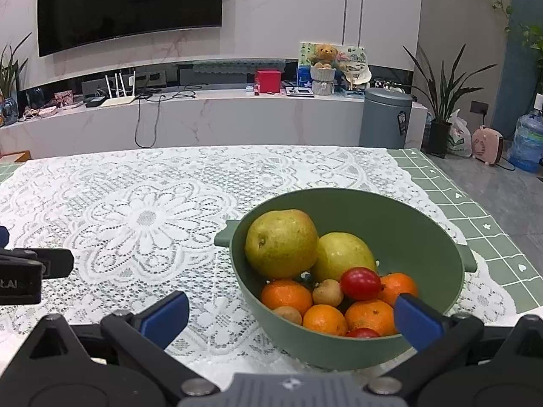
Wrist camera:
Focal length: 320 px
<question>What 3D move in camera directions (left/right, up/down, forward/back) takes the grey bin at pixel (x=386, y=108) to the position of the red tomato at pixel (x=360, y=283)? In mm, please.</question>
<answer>398 millimeters to the left, 587 millimeters down, 1178 millimeters back</answer>
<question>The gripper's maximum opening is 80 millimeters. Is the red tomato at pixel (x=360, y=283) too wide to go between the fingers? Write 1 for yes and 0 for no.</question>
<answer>0</answer>
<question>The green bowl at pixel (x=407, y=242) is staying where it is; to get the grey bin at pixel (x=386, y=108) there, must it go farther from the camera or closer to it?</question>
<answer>Closer</answer>
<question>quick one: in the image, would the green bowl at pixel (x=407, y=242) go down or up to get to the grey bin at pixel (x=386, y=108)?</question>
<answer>Up</answer>
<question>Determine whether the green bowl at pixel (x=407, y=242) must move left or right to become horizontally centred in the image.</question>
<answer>Left</answer>
